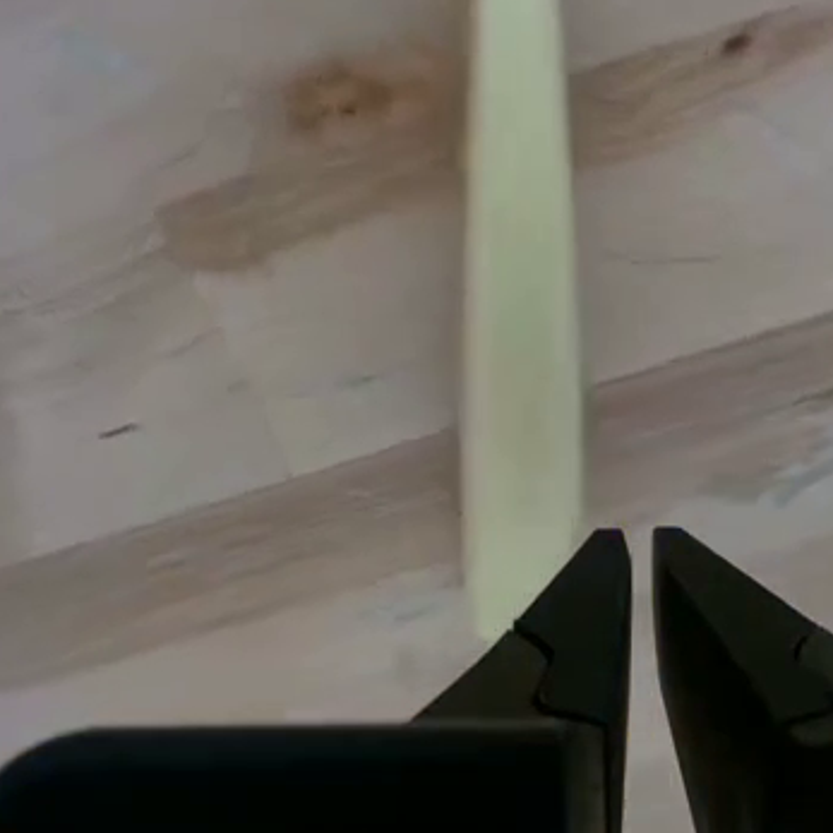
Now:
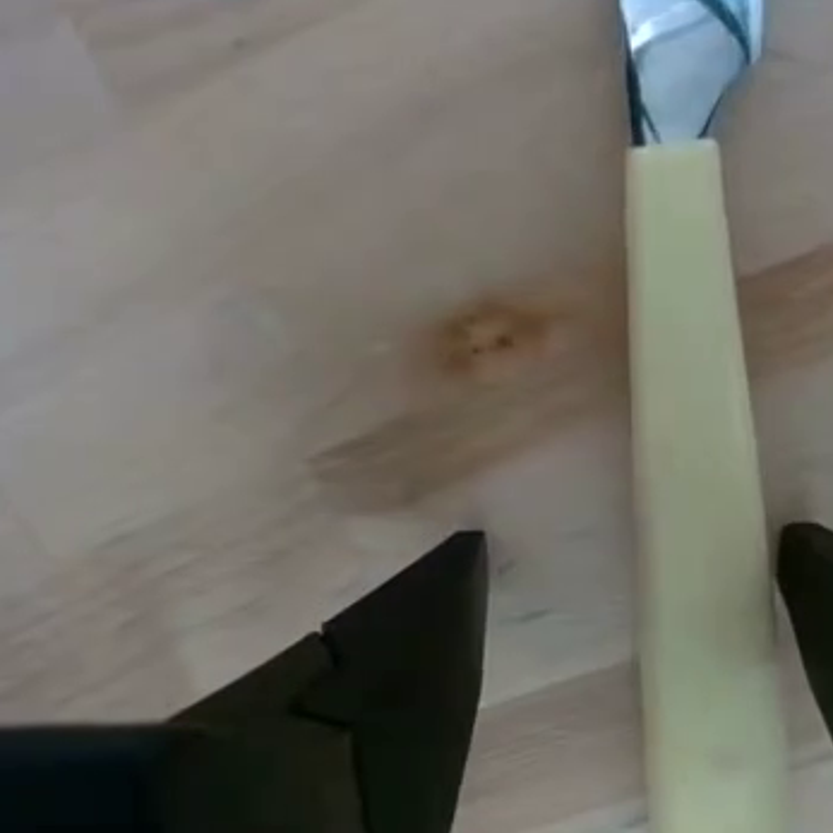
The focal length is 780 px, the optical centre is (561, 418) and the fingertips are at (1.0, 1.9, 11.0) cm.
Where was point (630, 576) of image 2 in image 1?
[450, 349]
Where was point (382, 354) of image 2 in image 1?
[233, 109]
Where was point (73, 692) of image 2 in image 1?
out of view
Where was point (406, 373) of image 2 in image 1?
[255, 130]
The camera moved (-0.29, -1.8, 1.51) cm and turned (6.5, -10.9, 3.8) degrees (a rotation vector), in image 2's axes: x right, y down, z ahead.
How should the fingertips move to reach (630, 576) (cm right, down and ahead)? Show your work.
Same point in image 1: (450, 349)
Lens distortion: small
Corrected for the turn = (450, 349) rotated by (-6.5, 10.9, -3.8) degrees = (598, 441)
Parallax in y = 441 - 576 = -135 px
Pixels from centre = 441 - 418 = 23 px
Depth = (focal length * move down - pixels from centre * move ahead) / parallax = (780 * (-1.8) - 23 * 1.51) / (-135) = (-1404 - 34.73) / (-135) = -1438.73 / (-135) = 10.7 cm
Right of the camera = (x - centre x) * depth / focal length = (630 - 561) * 10.7 / 780 = 0.9 cm
Down from the camera = (y - centre y) * depth / focal length = (576 - 418) * 10.7 / 780 = 2.2 cm
From the fingertips = (right, down, depth) - fingertips = (0.9, 2.2, 10.7) - (1.0, 1.9, 11.0) = (-0.1, 0.3, -0.3) cm
Would the fingertips close on that exact spot? yes
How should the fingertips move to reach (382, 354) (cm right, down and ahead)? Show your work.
Same point in image 1: (233, 109)
Lens distortion: small
Corrected for the turn = (233, 109) rotated by (-6.5, 10.9, -3.8) degrees = (390, 238)
Parallax in y = 238 - 354 = -116 px
Pixels from centre = 238 - 418 = -180 px
Depth = (focal length * move down - pixels from centre * move ahead) / parallax = (780 * (-1.8) - (-180) * 1.51) / (-116) = (-1404 - (-271.8)) / (-116) = -1132.2 / (-116) = 9.8 cm
Right of the camera = (x - centre x) * depth / focal length = (382 - 561) * 9.8 / 780 = -2.2 cm
Down from the camera = (y - centre y) * depth / focal length = (354 - 418) * 9.8 / 780 = -0.8 cm
From the fingertips = (right, down, depth) - fingertips = (-2.2, -0.8, 9.8) - (1.0, 1.9, 11.0) = (-3.2, -2.7, -1.2) cm
Would the fingertips close on that exact spot? no
